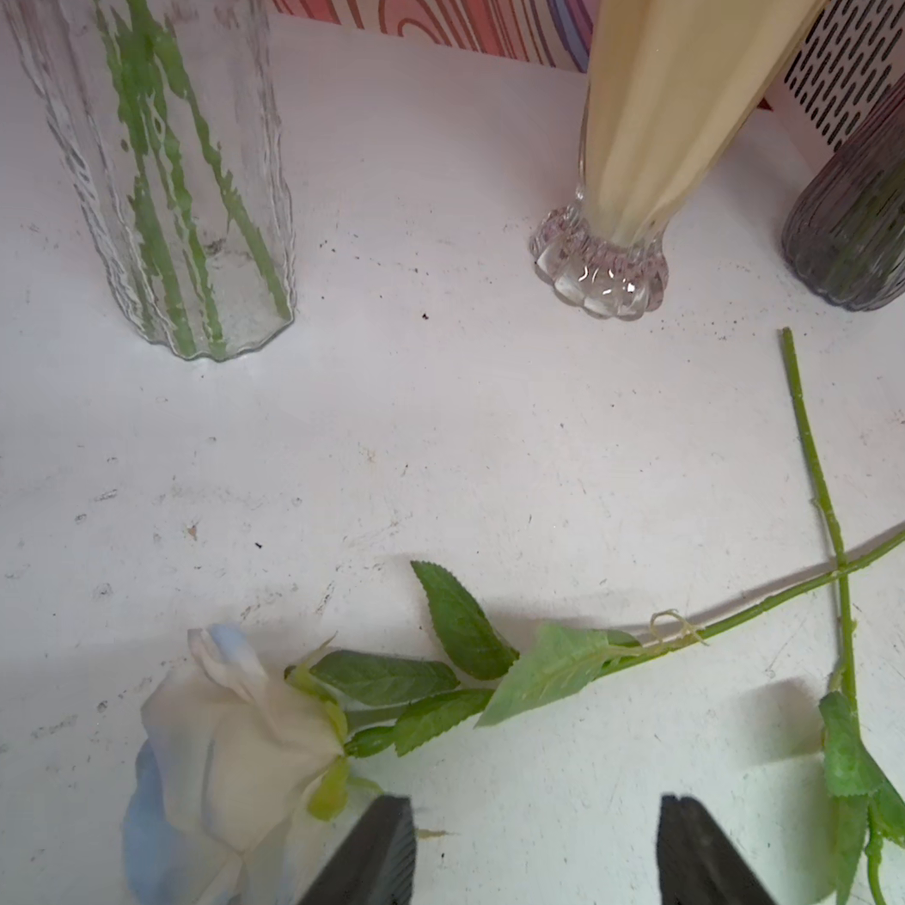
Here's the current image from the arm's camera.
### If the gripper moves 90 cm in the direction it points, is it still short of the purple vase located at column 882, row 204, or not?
No

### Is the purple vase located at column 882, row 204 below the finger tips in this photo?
No

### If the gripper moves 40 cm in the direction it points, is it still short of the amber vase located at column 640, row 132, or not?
No

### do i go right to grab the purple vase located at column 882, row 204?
Yes

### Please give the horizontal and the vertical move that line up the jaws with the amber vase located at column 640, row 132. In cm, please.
5.2 cm to the right / 11.2 cm up

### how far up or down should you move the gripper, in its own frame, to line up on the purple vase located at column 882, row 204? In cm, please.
8.2 cm up

